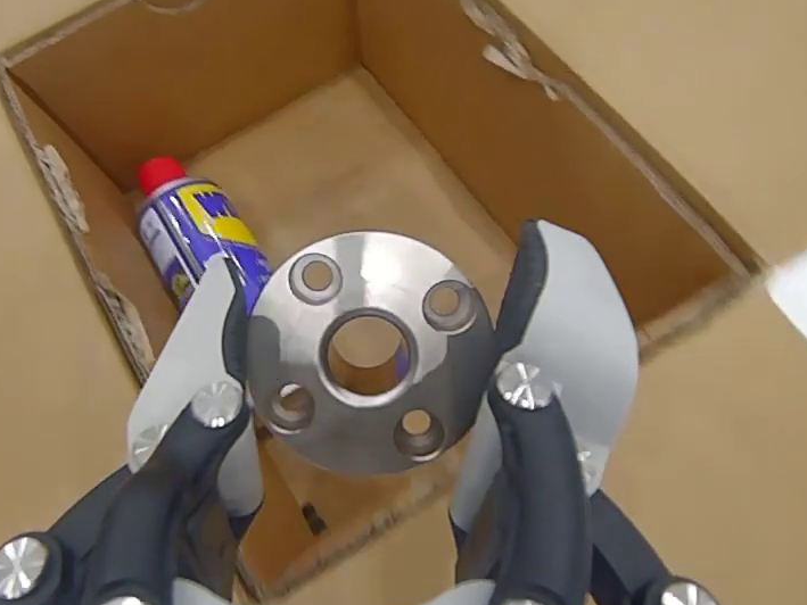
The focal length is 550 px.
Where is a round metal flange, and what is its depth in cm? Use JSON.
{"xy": [345, 414], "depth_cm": 11.5}
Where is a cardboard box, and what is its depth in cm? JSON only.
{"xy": [536, 10], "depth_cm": 25.3}
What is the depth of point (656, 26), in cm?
23.5
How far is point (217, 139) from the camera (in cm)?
42.6
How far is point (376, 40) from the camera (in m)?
0.40
